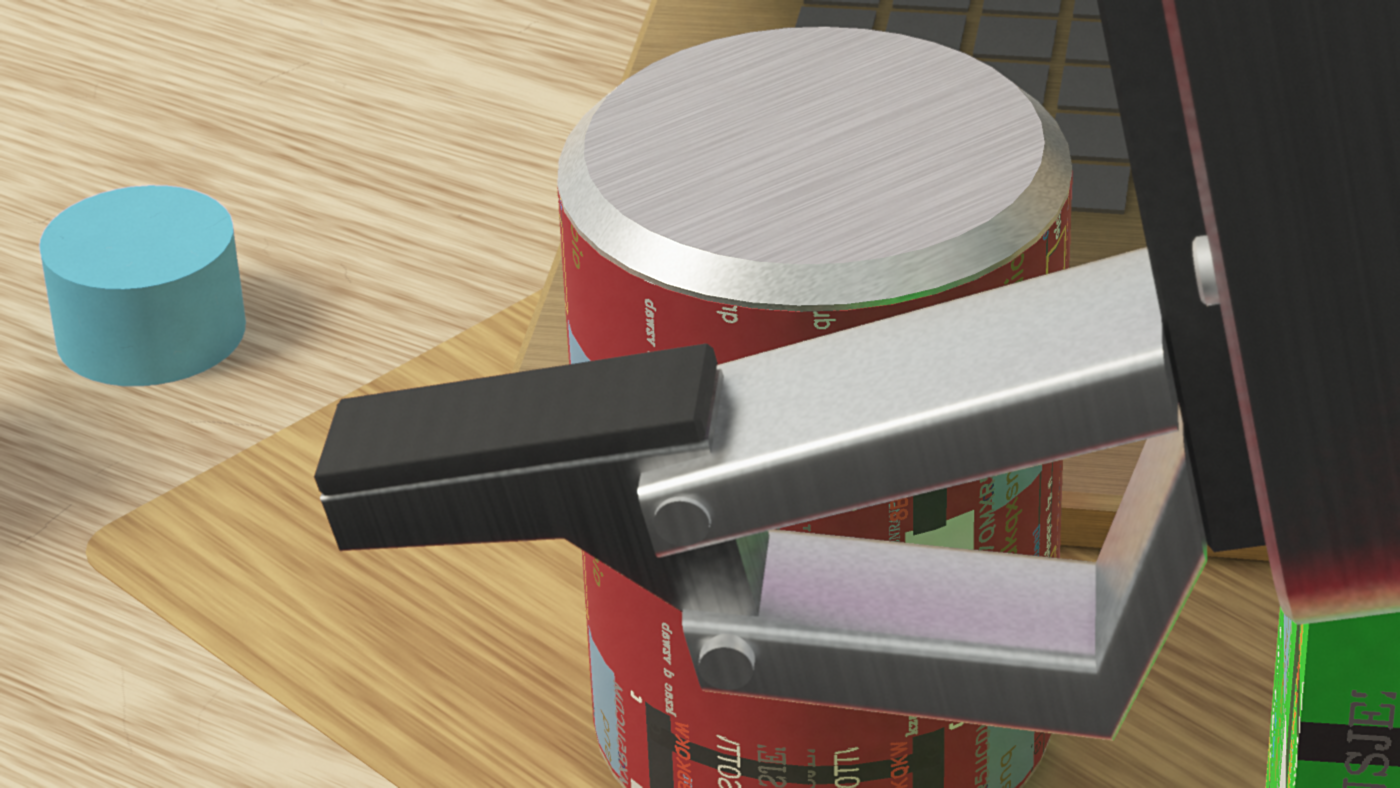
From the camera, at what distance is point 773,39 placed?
0.517 m

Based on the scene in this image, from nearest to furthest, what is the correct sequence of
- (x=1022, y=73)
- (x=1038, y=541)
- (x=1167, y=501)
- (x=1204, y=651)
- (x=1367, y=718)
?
(x=1167, y=501) < (x=1367, y=718) < (x=1038, y=541) < (x=1204, y=651) < (x=1022, y=73)

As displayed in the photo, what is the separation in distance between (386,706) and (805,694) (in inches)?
11.26

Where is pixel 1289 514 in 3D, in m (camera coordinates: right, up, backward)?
(0.043, -0.009, -0.253)

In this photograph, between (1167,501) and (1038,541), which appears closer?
(1167,501)

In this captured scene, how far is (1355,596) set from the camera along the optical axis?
25.8 cm

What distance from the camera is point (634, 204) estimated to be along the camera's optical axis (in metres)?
0.480

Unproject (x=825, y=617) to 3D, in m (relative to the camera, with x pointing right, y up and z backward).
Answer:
(0.010, -0.018, -0.284)

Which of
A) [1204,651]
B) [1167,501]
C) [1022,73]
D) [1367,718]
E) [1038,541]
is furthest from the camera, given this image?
[1022,73]

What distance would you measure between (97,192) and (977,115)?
26.0 centimetres

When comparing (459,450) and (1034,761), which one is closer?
(459,450)

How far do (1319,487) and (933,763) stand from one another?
270mm

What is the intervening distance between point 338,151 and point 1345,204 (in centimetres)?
48.9

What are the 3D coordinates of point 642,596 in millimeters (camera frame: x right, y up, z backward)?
(-9, -30, -509)

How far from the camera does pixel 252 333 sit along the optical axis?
656mm

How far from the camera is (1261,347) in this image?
245 mm

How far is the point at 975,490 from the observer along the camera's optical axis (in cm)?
49.2

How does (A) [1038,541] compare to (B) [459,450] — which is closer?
(B) [459,450]

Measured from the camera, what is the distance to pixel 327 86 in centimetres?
73.3

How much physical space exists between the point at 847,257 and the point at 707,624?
18.9 centimetres

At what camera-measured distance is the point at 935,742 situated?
1.688 ft

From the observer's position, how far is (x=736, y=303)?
1.534 ft

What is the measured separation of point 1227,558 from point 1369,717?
0.718 ft
